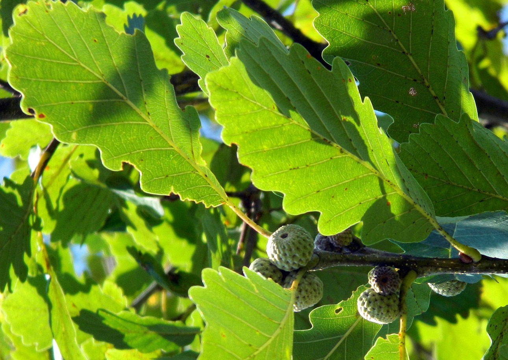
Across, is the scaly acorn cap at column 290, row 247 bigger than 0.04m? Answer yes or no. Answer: No
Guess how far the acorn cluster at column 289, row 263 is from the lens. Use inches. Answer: It's 12.0in away.
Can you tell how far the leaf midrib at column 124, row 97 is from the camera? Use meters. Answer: Looks like 0.318m.
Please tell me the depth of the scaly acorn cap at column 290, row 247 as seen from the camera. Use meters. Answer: Its depth is about 0.301m.
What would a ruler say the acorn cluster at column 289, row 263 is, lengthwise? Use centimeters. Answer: About 3.4cm, I think.
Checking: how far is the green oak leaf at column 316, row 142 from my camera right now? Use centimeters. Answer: 29.1cm.
